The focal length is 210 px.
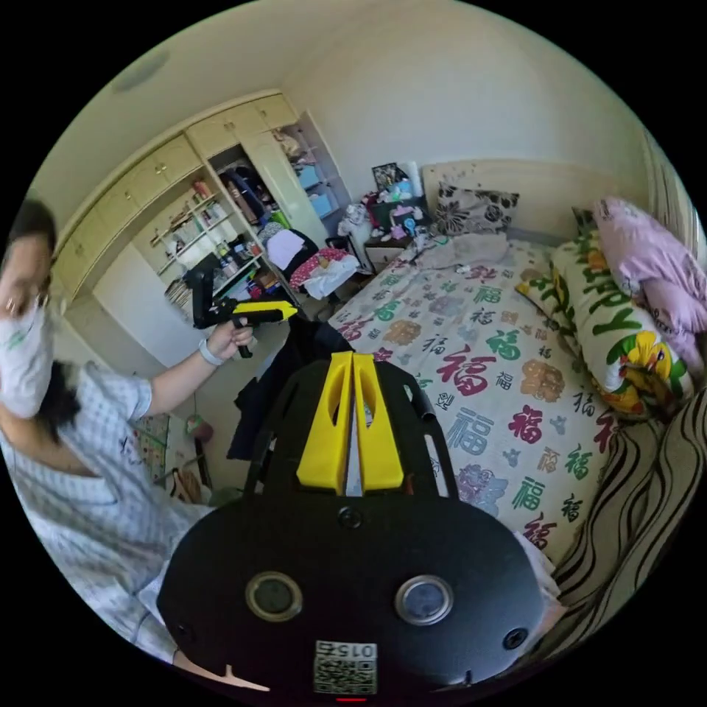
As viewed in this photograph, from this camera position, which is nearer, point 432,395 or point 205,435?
point 432,395

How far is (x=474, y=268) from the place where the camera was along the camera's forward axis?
46.25 inches

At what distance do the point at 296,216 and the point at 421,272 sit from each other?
80.41 inches

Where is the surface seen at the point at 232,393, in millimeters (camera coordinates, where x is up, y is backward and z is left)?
(-449, -2381, 1577)

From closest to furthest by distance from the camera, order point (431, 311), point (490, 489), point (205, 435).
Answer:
point (490, 489), point (431, 311), point (205, 435)

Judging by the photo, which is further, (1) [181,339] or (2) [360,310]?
(1) [181,339]

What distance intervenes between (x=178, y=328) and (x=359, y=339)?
302.7 cm

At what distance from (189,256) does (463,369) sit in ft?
11.54

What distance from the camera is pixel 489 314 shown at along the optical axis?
910 mm

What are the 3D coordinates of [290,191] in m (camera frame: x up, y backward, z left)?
(2.206, -2.141, 0.846)

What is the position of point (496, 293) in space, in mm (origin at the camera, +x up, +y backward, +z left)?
(367, -973, -798)

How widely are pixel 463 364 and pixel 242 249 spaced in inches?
118.82

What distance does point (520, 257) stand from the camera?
1060 mm

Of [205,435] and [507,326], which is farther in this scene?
[205,435]

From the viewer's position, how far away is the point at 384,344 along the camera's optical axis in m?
1.08

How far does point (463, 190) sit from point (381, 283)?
1.08 metres

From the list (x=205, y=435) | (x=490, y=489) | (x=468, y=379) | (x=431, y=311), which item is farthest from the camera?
(x=205, y=435)

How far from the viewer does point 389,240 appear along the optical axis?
6.441 feet

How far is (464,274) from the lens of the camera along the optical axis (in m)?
1.19

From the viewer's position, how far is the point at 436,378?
82.2 centimetres

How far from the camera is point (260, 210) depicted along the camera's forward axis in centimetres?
212.4

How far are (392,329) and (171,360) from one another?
338.5 centimetres

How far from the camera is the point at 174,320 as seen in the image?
7.834ft
